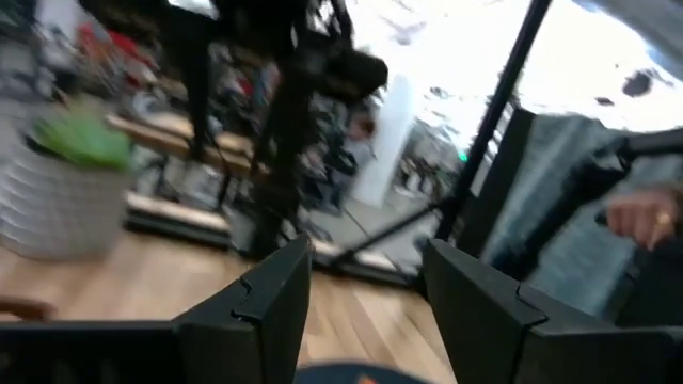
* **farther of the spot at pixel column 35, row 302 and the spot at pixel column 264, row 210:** The spot at pixel column 264, row 210
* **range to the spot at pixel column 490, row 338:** 6.9 cm
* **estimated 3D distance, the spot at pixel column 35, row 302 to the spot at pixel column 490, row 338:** 45.1 cm
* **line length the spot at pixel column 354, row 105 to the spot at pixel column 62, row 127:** 38.1 cm
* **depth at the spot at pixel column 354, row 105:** 28.4 cm
